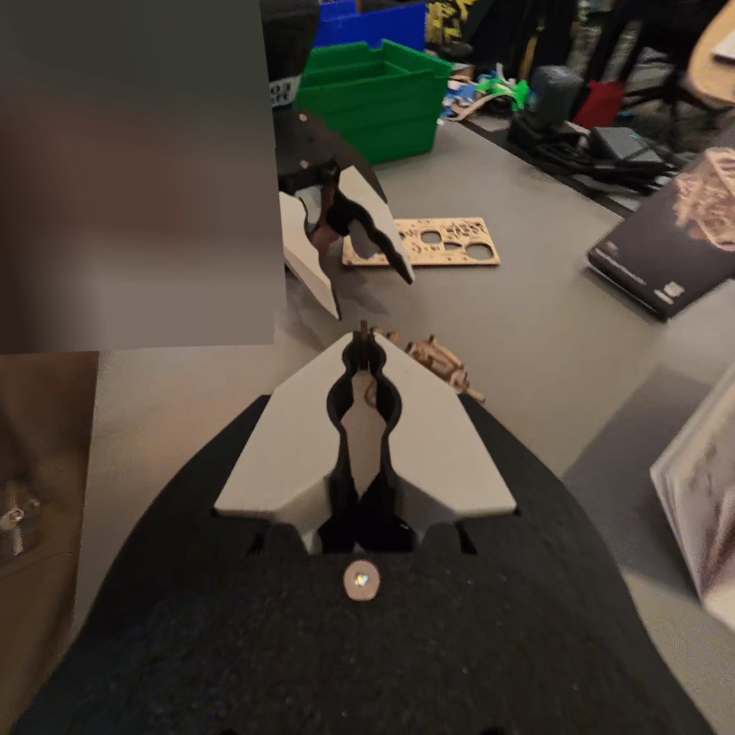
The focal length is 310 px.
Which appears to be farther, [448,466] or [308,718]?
[448,466]

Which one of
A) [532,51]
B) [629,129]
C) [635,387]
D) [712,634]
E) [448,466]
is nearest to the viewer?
[448,466]

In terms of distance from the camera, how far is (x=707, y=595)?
16.0 cm

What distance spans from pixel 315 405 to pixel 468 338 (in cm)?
21.1

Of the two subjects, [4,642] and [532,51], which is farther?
[532,51]

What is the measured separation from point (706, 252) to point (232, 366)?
1.297ft

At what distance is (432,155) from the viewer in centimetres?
49.1

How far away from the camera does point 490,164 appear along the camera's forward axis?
0.470 metres

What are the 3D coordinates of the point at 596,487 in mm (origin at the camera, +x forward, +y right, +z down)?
(197, 146, 76)

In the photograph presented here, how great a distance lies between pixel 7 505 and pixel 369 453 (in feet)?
0.766

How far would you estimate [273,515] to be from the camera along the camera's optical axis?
0.063 meters

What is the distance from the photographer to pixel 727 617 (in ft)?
0.514

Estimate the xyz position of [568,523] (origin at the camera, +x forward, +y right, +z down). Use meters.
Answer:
(0.061, 0.040, 0.031)

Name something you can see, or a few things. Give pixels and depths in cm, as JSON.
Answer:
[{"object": "model", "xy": [437, 361], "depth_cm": 20.4}, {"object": "green bin", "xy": [374, 99], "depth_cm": 40.3}]

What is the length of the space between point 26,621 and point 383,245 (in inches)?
12.35

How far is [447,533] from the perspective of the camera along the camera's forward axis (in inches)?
2.32

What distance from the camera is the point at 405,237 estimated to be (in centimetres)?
35.4

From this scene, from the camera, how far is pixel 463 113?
0.578 meters
